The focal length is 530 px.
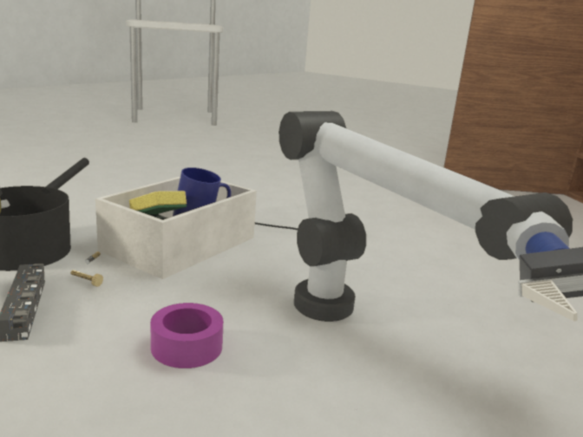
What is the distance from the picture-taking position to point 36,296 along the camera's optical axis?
900 mm

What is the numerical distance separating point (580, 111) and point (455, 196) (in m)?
1.26

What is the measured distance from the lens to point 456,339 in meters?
0.93

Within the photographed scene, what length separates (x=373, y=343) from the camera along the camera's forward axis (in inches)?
35.22

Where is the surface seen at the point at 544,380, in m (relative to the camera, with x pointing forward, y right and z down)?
(0.842, 0.390, 0.250)

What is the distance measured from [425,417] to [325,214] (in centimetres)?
35.7

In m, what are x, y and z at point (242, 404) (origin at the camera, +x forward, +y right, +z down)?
(0.724, -0.067, 0.254)

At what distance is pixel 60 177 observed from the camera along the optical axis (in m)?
1.21

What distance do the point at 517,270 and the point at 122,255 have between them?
0.88 meters

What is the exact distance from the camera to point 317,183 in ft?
3.04

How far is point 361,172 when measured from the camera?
2.887 feet

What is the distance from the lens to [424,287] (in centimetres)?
111.0

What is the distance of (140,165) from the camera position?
5.964ft

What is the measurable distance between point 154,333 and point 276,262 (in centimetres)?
42.2

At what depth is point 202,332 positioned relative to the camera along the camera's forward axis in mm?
794

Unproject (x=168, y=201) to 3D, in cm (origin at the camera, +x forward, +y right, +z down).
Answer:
(109.1, -25.4, -3.5)
